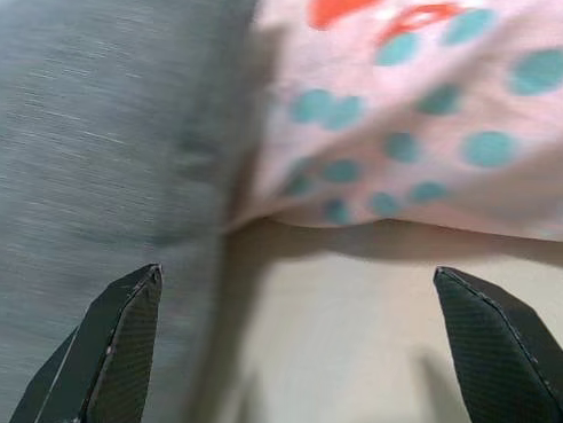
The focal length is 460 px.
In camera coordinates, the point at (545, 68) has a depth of 0.131 m.
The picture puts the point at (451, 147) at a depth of 0.150 m.
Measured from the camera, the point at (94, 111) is 0.131 m away.
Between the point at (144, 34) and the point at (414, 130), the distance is 0.089 m.
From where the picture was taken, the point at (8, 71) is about 0.136 m away.
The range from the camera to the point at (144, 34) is 0.143 m.
